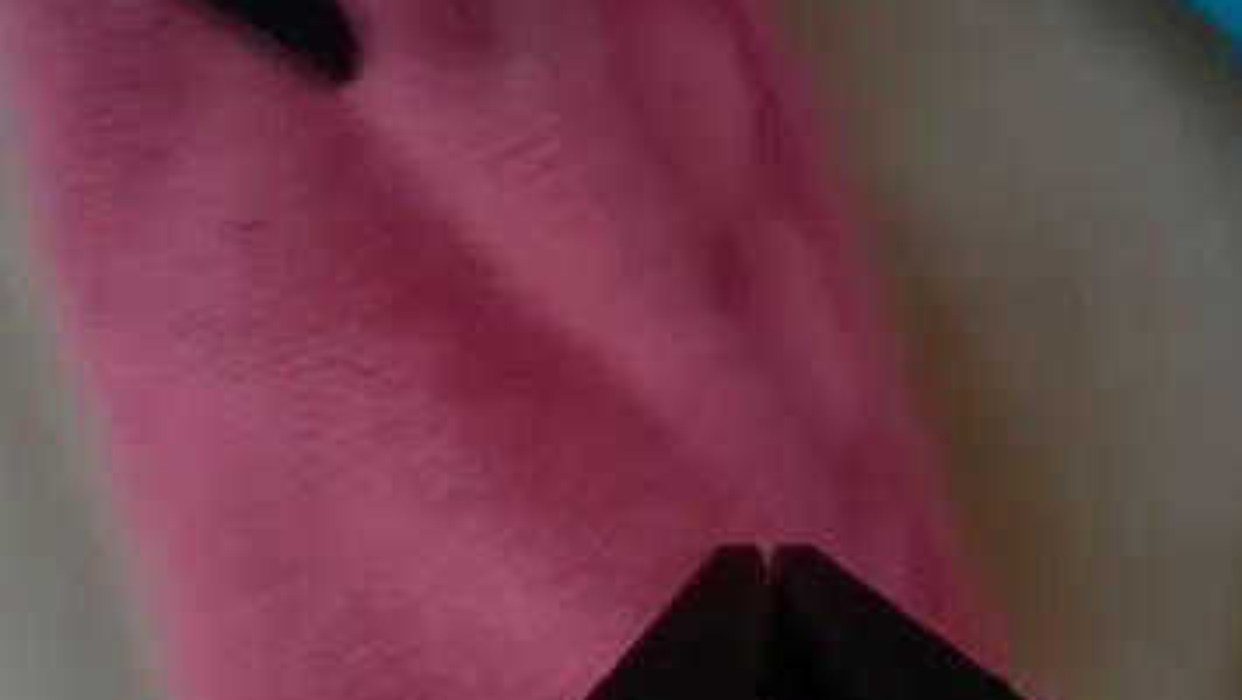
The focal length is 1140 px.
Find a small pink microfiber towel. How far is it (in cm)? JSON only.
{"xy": [467, 302], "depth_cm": 14.2}
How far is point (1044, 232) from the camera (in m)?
0.14
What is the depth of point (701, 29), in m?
0.14
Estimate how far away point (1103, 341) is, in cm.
14.2
